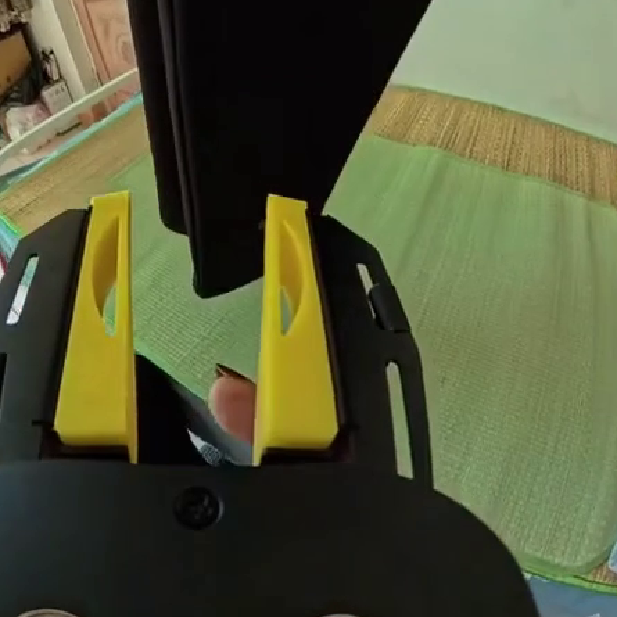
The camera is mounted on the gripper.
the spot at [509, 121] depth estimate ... 829 mm
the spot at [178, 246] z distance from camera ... 594 mm
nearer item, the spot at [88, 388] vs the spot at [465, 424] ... The spot at [88, 388]
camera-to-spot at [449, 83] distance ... 876 mm
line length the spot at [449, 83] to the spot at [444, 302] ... 652 mm
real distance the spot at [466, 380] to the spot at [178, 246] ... 464 mm
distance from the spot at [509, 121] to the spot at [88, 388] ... 1033 mm
